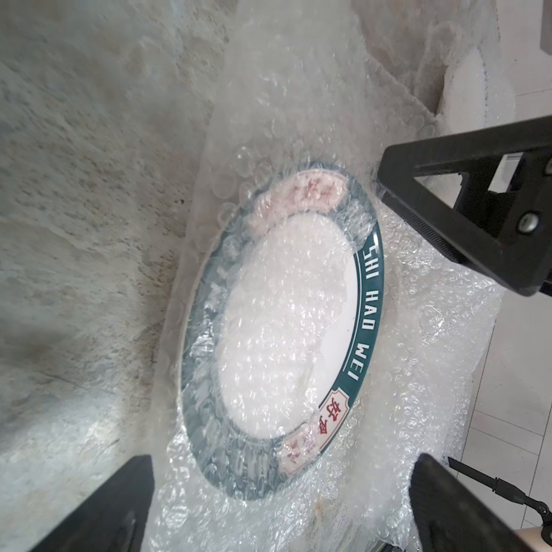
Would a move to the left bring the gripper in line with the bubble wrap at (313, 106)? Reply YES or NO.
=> NO
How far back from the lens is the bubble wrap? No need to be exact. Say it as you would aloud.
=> one hundred fifty-six millimetres
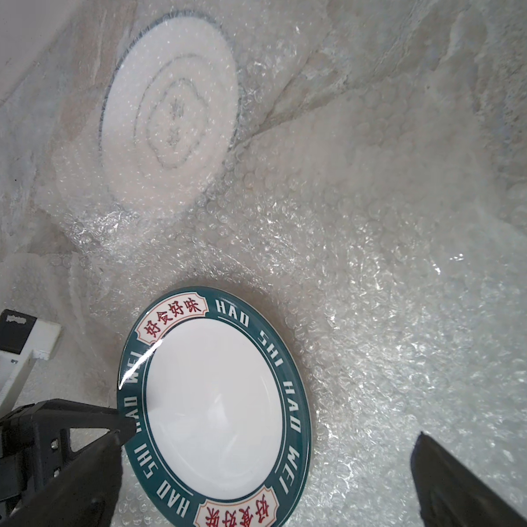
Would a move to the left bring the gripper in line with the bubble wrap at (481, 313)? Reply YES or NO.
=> NO
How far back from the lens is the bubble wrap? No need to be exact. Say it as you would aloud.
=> one hundred seventy-seven millimetres
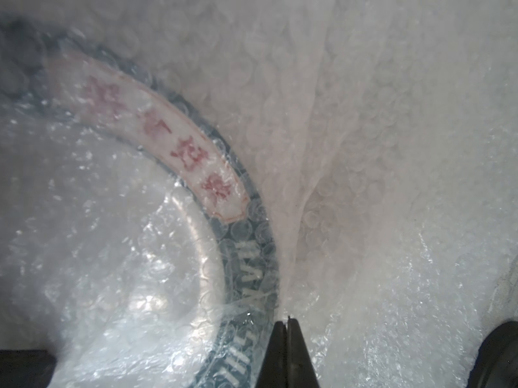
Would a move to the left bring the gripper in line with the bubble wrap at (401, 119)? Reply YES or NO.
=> NO
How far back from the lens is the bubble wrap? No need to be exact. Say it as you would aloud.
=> one hundred forty-three millimetres
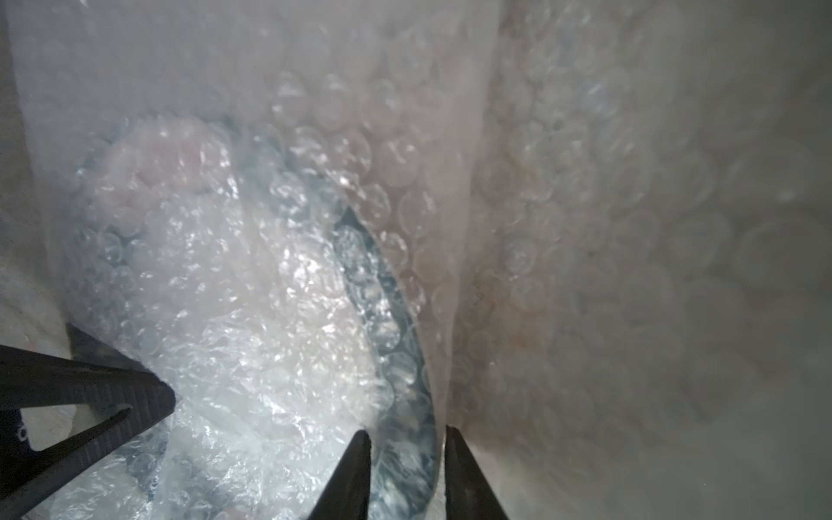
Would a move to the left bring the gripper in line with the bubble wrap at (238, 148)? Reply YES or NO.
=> YES
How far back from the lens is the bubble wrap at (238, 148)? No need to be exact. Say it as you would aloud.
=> eighty-two millimetres
